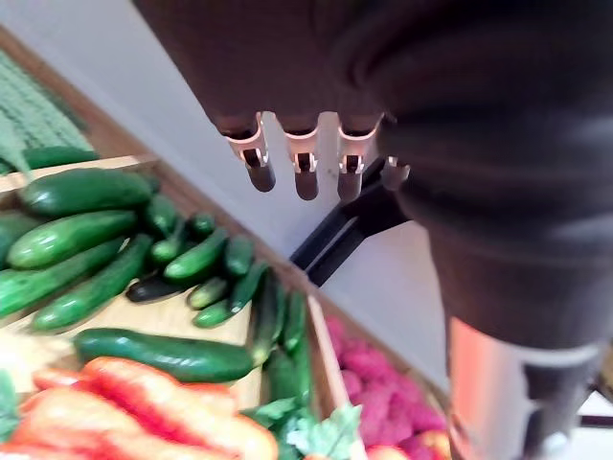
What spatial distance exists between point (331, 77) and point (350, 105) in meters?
0.01

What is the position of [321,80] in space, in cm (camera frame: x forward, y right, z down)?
(6.8, 0.2, -3.7)

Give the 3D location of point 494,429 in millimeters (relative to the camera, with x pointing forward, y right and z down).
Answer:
(81, 50, 53)

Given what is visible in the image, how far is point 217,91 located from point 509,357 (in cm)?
9.8

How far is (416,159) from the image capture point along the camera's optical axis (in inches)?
2.37

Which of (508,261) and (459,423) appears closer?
(508,261)

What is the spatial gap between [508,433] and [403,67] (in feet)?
0.31

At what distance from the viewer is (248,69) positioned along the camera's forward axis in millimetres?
67

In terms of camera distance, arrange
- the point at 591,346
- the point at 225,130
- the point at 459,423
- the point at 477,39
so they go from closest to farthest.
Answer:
the point at 477,39 < the point at 591,346 < the point at 459,423 < the point at 225,130

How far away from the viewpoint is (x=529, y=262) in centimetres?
5.6

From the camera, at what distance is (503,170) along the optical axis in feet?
0.16

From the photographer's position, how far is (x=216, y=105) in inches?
3.12

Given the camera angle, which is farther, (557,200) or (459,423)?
(459,423)

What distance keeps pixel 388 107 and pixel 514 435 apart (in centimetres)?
9.2

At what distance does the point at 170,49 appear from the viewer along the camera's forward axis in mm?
64

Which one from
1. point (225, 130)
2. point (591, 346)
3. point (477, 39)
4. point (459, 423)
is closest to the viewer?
point (477, 39)

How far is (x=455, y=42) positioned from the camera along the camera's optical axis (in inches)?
1.69

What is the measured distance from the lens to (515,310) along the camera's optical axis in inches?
2.50

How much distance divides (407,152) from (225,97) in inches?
1.94

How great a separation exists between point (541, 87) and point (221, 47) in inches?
2.32

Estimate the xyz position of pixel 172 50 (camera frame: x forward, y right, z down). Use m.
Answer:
(0.064, -0.031, -0.042)

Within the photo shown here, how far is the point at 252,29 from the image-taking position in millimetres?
57

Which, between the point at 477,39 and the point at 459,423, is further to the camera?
the point at 459,423
